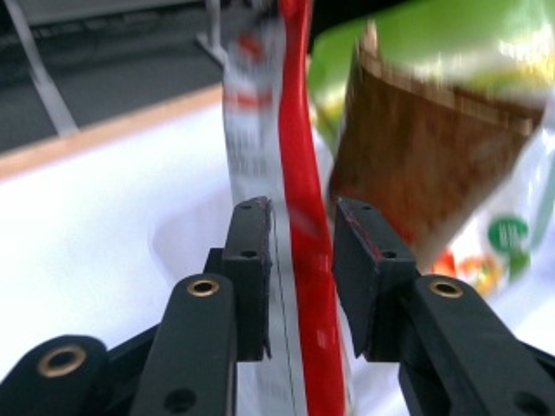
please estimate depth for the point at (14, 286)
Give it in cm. around 26.6cm
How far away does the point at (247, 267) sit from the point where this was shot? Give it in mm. around 76mm
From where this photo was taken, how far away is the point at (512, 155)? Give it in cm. around 15.0cm
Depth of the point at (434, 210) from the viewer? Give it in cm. around 18.3cm
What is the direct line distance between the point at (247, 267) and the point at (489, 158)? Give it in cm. around 12.5cm
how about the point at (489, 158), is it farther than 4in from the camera yes
